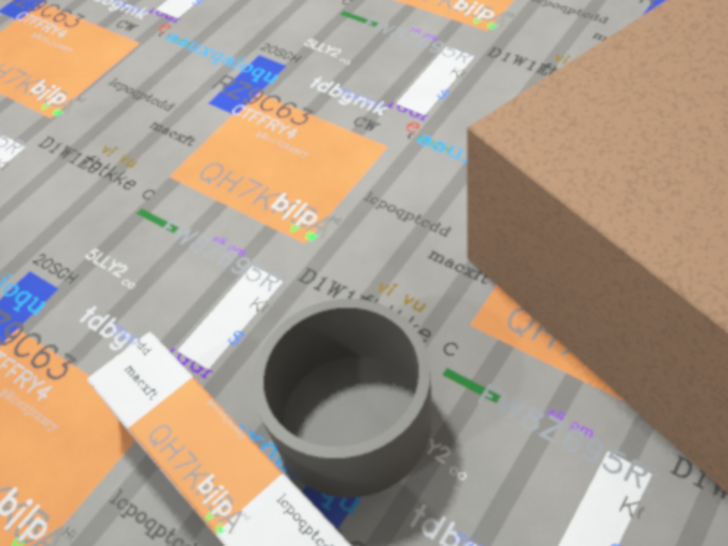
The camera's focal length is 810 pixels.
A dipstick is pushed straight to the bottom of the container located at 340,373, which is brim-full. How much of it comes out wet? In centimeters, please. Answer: around 3.9 centimetres
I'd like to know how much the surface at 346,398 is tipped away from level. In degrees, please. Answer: around 0°
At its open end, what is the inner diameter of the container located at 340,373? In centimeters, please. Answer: around 6.0 centimetres
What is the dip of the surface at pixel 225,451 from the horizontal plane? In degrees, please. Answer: around 0°
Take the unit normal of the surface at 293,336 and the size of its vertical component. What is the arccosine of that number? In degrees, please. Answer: around 89°
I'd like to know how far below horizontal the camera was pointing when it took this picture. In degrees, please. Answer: around 54°
